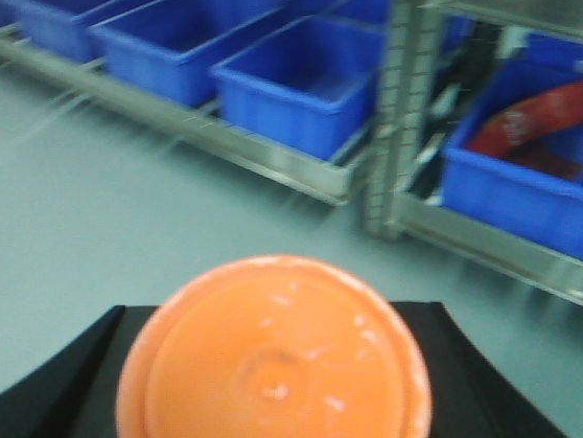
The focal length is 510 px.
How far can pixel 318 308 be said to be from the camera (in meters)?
0.108

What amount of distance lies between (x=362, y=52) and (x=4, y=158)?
4.065 ft

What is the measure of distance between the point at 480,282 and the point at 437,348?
136.1 cm

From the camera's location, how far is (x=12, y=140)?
1783mm

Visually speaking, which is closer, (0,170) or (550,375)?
(550,375)

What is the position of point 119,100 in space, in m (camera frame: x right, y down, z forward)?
(-0.512, -0.352, 1.507)

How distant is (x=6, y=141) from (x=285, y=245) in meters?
1.097

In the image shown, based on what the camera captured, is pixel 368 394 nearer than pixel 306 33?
Yes

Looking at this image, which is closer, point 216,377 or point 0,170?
point 216,377

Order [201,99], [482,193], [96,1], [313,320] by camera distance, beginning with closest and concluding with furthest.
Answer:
[313,320]
[482,193]
[201,99]
[96,1]

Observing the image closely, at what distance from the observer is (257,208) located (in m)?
1.551

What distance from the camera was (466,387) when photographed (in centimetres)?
9.9

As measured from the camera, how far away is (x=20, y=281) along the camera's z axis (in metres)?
1.402

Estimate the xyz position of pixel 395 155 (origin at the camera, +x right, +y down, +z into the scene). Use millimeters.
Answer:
(258, -159, 1291)

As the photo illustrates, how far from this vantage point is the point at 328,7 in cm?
155.4

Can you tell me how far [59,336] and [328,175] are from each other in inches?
30.96

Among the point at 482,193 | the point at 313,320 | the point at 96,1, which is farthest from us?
the point at 96,1

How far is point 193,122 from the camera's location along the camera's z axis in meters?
1.395

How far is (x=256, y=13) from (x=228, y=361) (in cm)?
165.9

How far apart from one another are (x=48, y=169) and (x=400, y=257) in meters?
1.162

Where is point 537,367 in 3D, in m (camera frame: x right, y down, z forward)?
(0.559, 0.336, 1.233)

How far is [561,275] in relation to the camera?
112.5cm

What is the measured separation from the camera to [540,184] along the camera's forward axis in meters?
1.022
